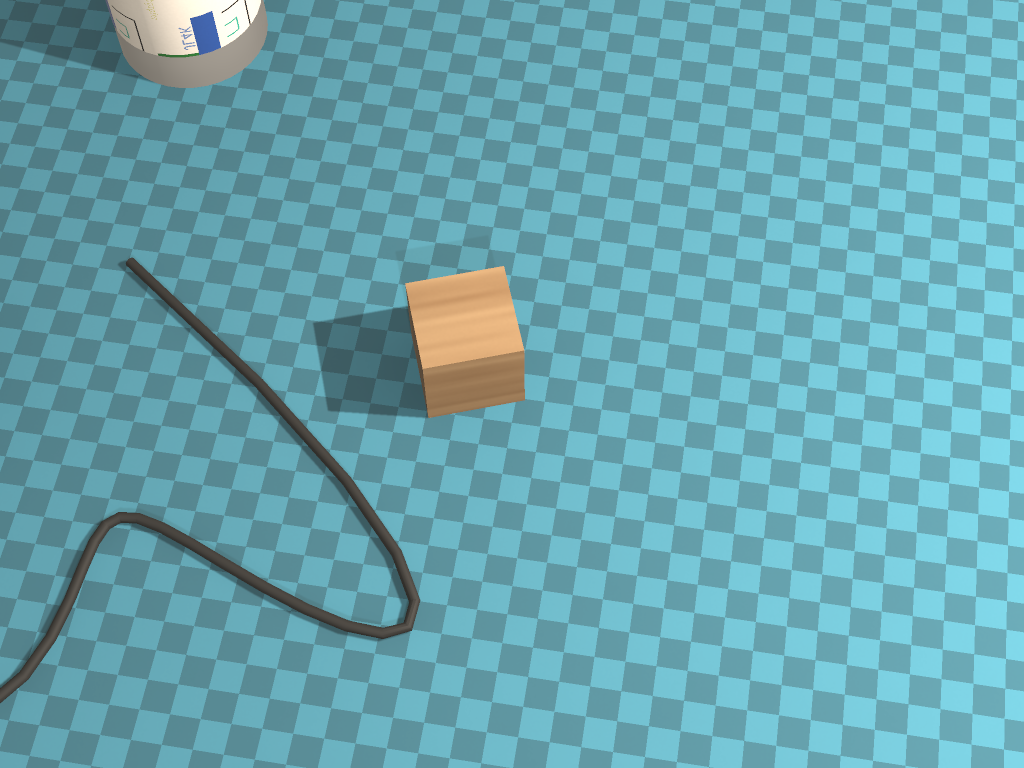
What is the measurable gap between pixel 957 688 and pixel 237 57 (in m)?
0.294

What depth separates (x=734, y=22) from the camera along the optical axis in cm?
54.9

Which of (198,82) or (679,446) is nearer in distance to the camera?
(679,446)

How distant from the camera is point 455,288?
466mm

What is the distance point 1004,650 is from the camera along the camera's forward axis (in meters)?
0.441

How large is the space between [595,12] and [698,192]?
0.080 meters

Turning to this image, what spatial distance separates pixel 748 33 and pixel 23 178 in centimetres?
23.8

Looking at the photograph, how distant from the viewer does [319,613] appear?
1.462ft

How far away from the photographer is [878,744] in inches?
16.90

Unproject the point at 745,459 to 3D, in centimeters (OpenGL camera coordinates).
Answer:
(6.6, -2.1, -47.0)

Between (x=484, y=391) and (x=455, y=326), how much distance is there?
0.023m

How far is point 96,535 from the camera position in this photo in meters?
0.458

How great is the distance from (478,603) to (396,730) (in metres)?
0.041

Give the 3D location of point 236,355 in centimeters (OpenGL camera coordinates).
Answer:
(-8.0, 0.8, -48.6)

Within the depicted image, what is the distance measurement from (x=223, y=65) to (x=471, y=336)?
143 mm

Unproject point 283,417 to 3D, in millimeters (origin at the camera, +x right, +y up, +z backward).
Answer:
(-65, -10, -476)

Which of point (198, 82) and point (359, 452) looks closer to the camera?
point (359, 452)

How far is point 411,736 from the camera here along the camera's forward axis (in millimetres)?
432

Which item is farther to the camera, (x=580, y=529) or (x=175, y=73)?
(x=175, y=73)

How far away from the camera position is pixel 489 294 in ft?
1.525

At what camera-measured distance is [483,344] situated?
1.499 feet
